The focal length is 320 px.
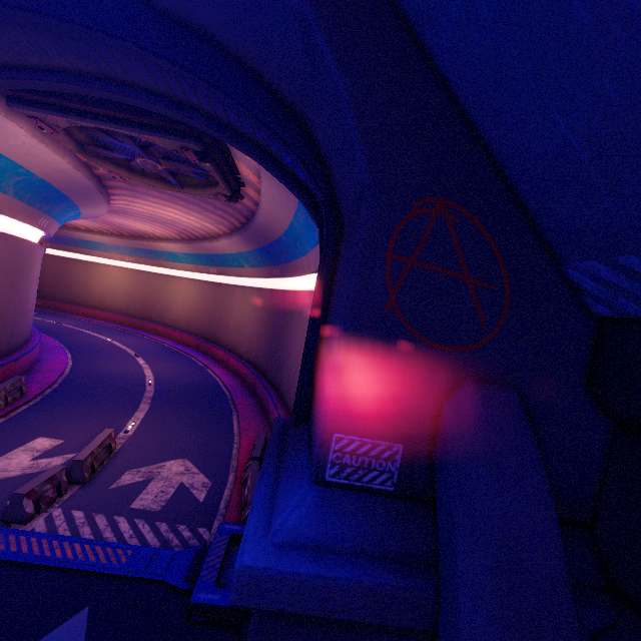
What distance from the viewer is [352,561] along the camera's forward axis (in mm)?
3555

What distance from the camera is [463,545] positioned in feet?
10.4

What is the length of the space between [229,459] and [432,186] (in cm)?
1319

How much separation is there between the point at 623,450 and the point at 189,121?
1085 centimetres

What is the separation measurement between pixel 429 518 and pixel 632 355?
3.04 metres

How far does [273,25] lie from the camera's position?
4539 mm

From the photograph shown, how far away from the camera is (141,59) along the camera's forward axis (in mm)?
6445

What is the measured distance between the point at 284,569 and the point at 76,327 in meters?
42.9

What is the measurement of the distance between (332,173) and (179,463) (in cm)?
1202

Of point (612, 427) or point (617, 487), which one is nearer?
point (617, 487)

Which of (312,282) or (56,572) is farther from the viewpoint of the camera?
(312,282)

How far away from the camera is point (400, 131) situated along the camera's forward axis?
3.89 meters

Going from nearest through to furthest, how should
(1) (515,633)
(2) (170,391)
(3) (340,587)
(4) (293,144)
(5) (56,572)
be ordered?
1. (1) (515,633)
2. (3) (340,587)
3. (4) (293,144)
4. (5) (56,572)
5. (2) (170,391)

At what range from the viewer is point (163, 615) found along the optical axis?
22.0 feet

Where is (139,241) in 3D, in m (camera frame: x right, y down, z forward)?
(-21.61, -9.40, 38.31)

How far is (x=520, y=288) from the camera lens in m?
4.05

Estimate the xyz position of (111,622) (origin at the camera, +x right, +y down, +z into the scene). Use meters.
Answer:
(-4.16, 6.01, 6.38)

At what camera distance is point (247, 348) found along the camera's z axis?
89.5 ft

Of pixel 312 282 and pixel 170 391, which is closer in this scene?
pixel 312 282

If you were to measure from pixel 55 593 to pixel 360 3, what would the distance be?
458 inches

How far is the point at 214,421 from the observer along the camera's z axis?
56.2 ft

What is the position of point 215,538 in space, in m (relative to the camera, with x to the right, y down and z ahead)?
(-2.76, 5.75, 8.45)

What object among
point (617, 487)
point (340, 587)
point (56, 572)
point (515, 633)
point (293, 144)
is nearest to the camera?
point (515, 633)
